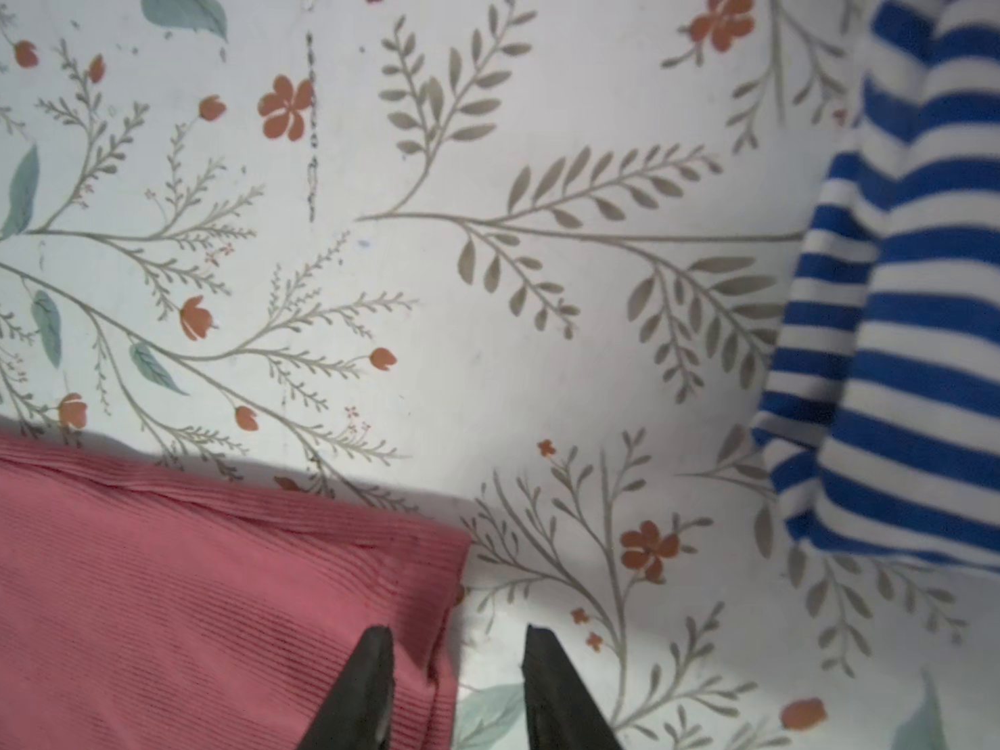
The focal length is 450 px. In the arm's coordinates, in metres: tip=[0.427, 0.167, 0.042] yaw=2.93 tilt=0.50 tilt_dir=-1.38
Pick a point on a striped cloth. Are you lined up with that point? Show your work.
Striped cloth: at (934, 421)
Where the gripper would land: (475, 598)
Offset right in the image ≈ 0.077 m
Offset up in the image ≈ 0.047 m
Image right, in the arm's axes = (cos(yaw), sin(yaw)) = (cos(2.93), sin(2.93)) = (-0.978, 0.210)
Image up, in the arm's axes = (-sin(yaw), cos(yaw)) = (-0.210, -0.978)
Move = offset right × image right + offset up × image up = 0.077 × (-0.978, 0.210) + 0.047 × (-0.210, -0.978) = (-0.085, -0.030) m
Goal = tip + move = (0.427, 0.167) + (-0.085, -0.030) = (0.342, 0.137) m
Length of the move = √((-0.085)² + (-0.030)²) = 0.090 m
Lined up (within 0.02 m)? 0.090 ≥ 0.02, so no
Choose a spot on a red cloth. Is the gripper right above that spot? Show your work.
Red cloth: at (86, 627)
Where the gripper would land: (475, 598)
Offset right in the image ≈ -0.125 m
Offset up in the image ≈ -0.019 m
Image right, in the arm's axes = (cos(yaw), sin(yaw)) = (cos(2.93), sin(2.93)) = (-0.978, 0.210)
Image up, in the arm's axes = (-sin(yaw), cos(yaw)) = (-0.210, -0.978)
Move = offset right × image right + offset up × image up = -0.125 × (-0.978, 0.210) + (-0.019) × (-0.210, -0.978) = (0.126, -0.008) m
Goal = tip + move = (0.427, 0.167) + (0.126, -0.008) = (0.553, 0.159) m
Length of the move = √(0.126² + (-0.008)²) = 0.126 m
Lined up (within 0.02 m)? 0.126 ≥ 0.02, so no
